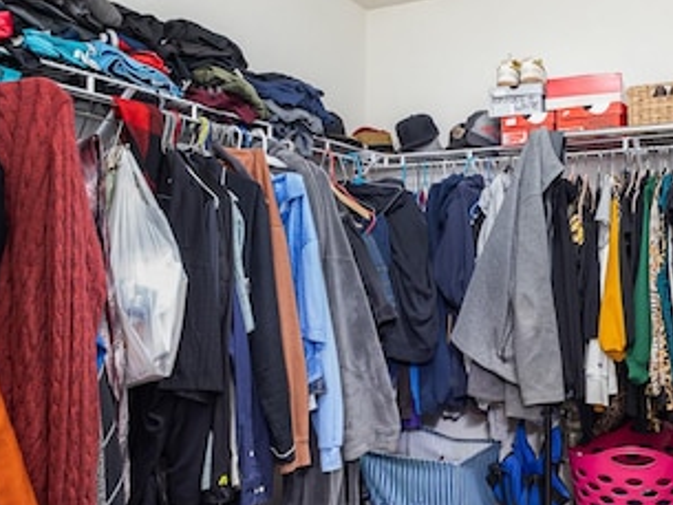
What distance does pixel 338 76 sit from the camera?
3.32 meters

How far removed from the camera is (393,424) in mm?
2205

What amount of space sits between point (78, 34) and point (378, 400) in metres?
1.38

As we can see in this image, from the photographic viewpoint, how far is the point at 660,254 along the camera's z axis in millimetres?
2044

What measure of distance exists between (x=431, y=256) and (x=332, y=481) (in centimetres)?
92

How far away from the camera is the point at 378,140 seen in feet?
10.2

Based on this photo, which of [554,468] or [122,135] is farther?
[554,468]

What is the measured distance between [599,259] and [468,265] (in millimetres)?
510

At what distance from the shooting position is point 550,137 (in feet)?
7.47

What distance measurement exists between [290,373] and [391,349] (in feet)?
2.00

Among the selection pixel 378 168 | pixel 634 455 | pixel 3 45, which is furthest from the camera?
pixel 378 168

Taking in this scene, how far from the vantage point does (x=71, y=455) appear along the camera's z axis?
1.33m

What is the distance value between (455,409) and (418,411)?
0.18m

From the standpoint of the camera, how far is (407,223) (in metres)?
2.52

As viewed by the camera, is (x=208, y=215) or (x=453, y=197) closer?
(x=208, y=215)

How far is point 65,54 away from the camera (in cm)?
178

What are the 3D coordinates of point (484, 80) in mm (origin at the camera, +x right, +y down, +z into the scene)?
(742, -853, 3110)

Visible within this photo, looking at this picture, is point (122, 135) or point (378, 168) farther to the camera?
point (378, 168)

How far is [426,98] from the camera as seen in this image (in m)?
3.32

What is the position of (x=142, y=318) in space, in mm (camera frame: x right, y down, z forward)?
(-422, 151, 1581)

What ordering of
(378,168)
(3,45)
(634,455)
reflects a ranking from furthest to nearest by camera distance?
(378,168)
(634,455)
(3,45)

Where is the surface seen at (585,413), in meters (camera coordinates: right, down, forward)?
(0.97, 0.63, 2.36)

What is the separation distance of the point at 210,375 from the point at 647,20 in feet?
7.71
